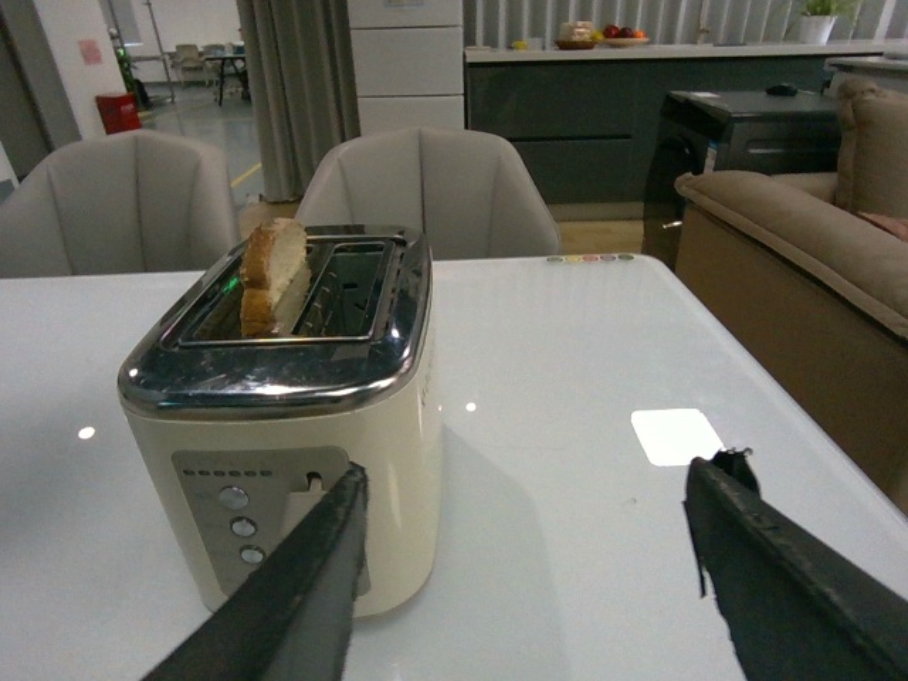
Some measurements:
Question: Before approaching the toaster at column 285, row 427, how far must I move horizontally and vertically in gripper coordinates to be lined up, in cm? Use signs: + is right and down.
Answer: -8.5, 8.8

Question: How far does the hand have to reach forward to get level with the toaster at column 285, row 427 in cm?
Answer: 12.5

